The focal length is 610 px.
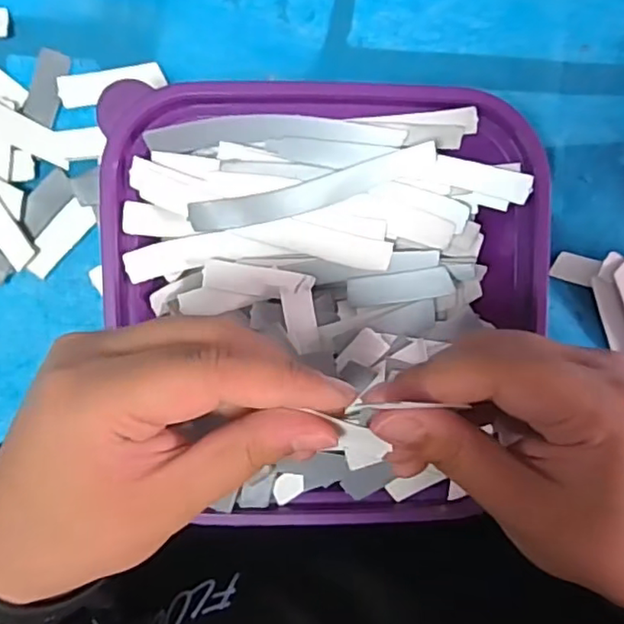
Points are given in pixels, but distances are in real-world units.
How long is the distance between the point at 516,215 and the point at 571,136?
6.4 cm

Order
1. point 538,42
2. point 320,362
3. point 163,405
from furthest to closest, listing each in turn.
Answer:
point 538,42
point 320,362
point 163,405

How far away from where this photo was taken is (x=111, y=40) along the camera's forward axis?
0.290m

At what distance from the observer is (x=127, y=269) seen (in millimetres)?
262

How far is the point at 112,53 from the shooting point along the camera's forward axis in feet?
0.954

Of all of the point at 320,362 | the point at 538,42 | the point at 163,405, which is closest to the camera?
the point at 163,405

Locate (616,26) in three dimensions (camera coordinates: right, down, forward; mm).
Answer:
(143, -134, 285)

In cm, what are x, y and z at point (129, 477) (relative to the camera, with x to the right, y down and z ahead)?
(-5.1, 4.7, 17.4)

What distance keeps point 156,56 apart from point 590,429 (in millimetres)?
242

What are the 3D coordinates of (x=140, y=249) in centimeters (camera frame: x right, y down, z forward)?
(-7.1, -2.6, 26.4)

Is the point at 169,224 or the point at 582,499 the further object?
the point at 169,224

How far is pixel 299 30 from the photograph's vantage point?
289mm

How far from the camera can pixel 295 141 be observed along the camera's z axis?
0.262m

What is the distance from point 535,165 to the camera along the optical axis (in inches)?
9.84

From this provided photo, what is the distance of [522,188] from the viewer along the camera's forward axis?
252 millimetres

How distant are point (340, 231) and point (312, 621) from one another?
6.59 inches

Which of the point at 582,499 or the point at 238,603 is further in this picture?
the point at 238,603

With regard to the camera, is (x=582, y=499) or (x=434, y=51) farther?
(x=434, y=51)

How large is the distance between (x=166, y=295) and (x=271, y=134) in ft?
0.269

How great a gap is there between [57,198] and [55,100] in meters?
0.043

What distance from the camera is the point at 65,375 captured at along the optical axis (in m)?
0.168

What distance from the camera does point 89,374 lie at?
0.168 metres
